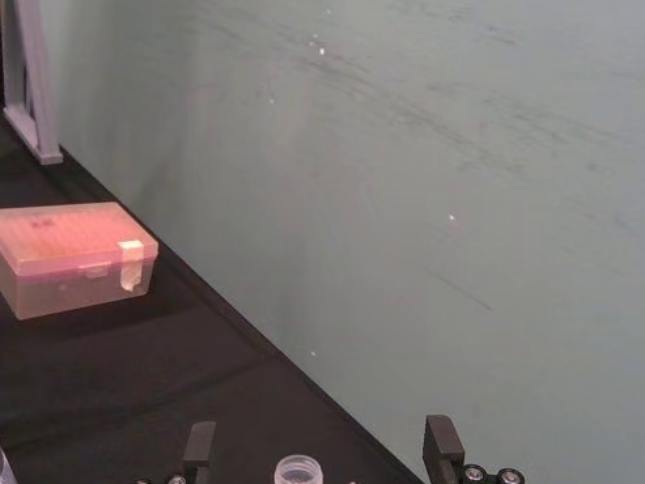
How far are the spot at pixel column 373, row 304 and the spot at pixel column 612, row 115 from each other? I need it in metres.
My estimate is 0.416 metres.
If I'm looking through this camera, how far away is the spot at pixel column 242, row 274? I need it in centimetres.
Depth: 102.1 centimetres.
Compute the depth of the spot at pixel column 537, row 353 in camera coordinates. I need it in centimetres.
About 66.5 centimetres from the camera.
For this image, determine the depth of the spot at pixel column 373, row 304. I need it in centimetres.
About 82.4 centimetres from the camera.
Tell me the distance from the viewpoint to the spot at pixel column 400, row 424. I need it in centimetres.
It's 82.4 centimetres away.
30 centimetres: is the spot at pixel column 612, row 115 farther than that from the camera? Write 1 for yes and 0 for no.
1
